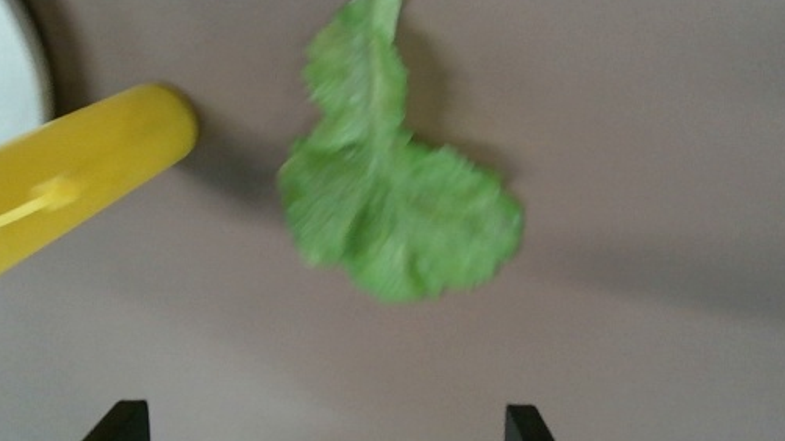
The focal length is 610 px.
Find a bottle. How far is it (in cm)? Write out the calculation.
Pixel: (41, 186)
Edges: (8, 143), (51, 242)
Span in pixels = sqrt((51 - 8)^2 + (242 - 143)^2) = 108 px
Real span ≈ 4.6 cm
Depth = focal length * real span / span in pixels = 610 * 4.6 / 108 = 26.0 cm
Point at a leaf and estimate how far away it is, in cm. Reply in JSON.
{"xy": [391, 197], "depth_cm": 30.5}
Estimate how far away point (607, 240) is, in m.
0.290
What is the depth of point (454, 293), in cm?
33.6
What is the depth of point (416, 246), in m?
0.317
